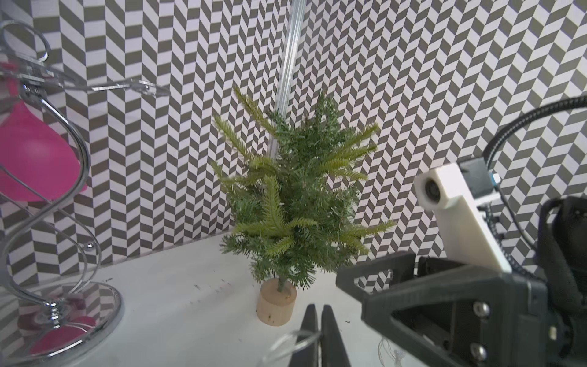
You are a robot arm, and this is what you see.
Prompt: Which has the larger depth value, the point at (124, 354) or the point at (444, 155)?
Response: The point at (444, 155).

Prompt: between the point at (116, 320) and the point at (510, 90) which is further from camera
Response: The point at (510, 90).

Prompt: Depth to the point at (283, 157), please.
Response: Around 319 mm.

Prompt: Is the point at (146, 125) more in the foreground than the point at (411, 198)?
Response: Yes.

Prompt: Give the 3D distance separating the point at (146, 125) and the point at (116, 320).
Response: Around 346 mm.

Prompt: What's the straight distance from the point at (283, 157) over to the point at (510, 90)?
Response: Around 500 mm.

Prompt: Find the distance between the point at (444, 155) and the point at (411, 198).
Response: Around 125 mm.

